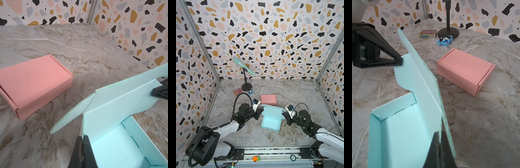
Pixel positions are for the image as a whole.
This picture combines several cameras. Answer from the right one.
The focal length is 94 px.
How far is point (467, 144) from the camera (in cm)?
19.7
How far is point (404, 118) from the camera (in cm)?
23.8
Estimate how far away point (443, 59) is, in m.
0.317
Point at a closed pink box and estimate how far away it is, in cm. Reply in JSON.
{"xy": [466, 69], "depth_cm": 27.7}
